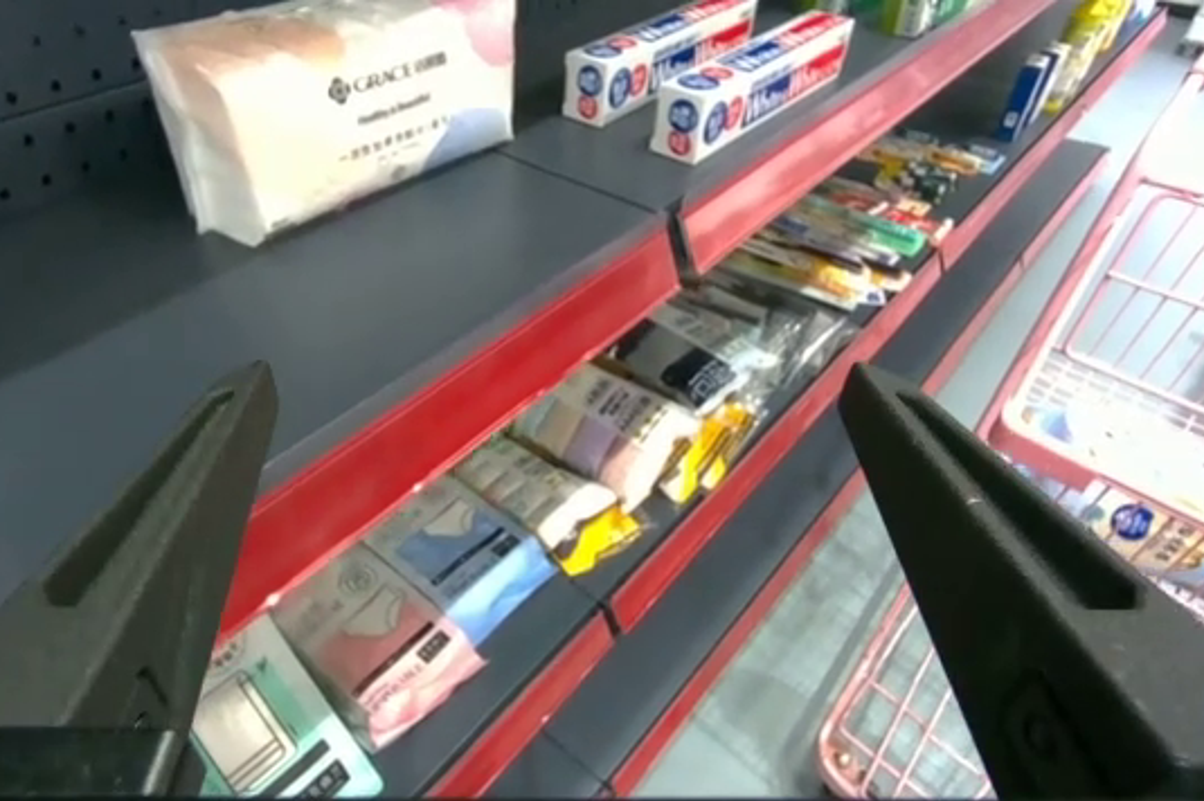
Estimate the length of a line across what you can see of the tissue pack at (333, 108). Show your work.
Actual span ≈ 21.2 cm
Edges: (169, 143), (512, 70)
Span in the image = √((512 - 169)² + (143 - 70)²) = 351 px
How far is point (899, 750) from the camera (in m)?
1.08
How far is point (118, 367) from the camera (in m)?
0.35
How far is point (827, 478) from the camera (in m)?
1.33
